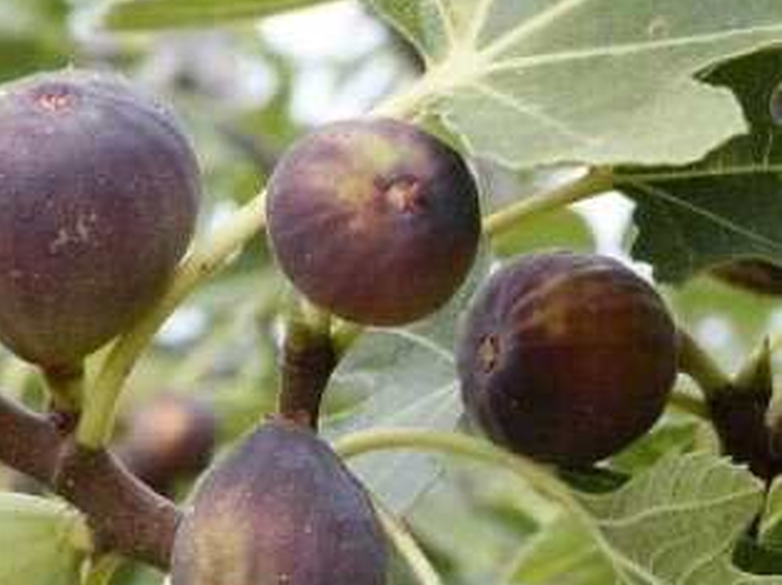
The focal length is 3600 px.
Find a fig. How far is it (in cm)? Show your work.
Position in the image: (58, 210)
Opposite edges: (3, 342), (115, 78)
Apparent size = √((115 - 3)² + (342 - 78)²) = 287 px
True size ≈ 5.0 cm
Distance from the camera = focal length · true size / apparent size = 3600 · 5.0 / 287 = 62.7 cm
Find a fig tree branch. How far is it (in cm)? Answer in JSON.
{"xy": [128, 499], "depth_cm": 66.4}
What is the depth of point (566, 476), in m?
0.685
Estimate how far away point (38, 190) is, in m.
0.624
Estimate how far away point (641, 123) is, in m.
0.604
